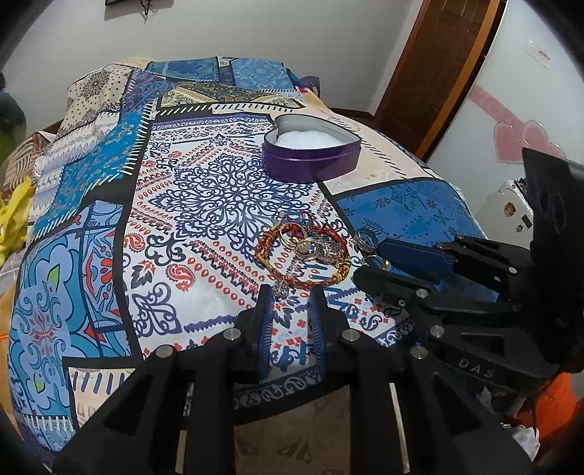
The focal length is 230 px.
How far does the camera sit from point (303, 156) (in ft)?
0.604

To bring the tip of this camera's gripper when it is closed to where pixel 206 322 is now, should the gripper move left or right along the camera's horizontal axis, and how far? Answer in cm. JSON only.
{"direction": "left", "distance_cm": 4.1}

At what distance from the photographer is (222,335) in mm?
76

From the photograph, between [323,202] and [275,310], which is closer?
[275,310]

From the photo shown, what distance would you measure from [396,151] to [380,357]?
11.74 inches

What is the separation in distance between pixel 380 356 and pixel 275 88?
0.742 m

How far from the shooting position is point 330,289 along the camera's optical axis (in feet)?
0.450

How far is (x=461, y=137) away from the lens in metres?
0.827

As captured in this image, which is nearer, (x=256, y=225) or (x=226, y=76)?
(x=256, y=225)

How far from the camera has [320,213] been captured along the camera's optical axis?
181 mm

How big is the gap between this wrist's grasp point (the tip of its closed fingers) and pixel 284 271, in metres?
0.017

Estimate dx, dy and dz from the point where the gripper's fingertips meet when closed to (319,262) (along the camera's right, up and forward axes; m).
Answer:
(0.019, 0.017, 0.021)

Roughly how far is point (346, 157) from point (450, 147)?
112.9 cm

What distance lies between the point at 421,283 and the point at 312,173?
0.436ft

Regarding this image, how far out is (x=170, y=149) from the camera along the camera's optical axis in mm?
209

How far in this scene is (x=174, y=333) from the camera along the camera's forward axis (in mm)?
91

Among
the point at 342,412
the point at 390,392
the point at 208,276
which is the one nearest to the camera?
the point at 390,392

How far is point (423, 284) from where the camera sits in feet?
0.356

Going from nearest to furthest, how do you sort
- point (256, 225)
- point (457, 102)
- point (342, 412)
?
point (342, 412) → point (256, 225) → point (457, 102)

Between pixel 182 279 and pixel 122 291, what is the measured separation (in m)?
0.037

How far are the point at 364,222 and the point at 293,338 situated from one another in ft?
0.375

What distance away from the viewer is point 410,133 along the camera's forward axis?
163.9 centimetres

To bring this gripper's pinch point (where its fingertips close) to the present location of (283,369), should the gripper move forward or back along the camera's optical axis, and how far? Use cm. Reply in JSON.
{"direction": "back", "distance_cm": 3.8}

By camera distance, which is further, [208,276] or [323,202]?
[323,202]

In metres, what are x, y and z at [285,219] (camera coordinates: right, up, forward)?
(-0.005, 0.012, 0.172)

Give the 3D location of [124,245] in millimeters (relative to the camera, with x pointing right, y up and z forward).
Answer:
(-100, -6, 106)

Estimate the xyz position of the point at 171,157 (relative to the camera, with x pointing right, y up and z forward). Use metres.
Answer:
(-0.126, 0.081, 0.200)
